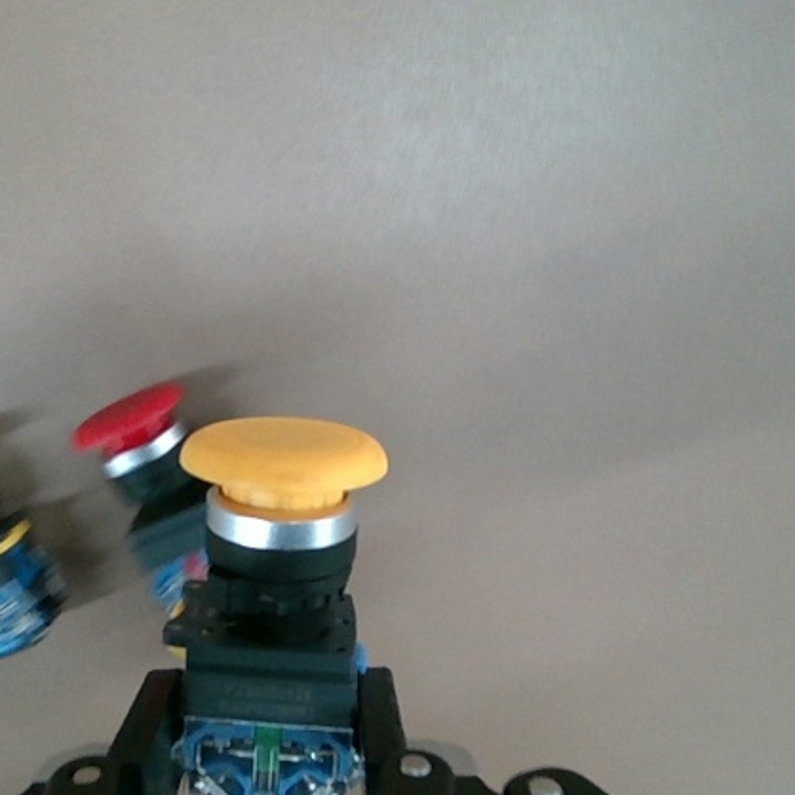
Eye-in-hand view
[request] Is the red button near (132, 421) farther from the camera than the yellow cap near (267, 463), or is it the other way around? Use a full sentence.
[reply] Comparing the red button near (132, 421) with the yellow cap near (267, 463), the object at greater depth is the red button.
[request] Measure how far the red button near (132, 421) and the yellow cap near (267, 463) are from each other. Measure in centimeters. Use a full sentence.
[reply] In the real scene, the red button near (132, 421) and the yellow cap near (267, 463) are separated by 10.2cm, point to point.
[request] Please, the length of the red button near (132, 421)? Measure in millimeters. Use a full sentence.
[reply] The span of the red button near (132, 421) along its longest direction is 37mm.
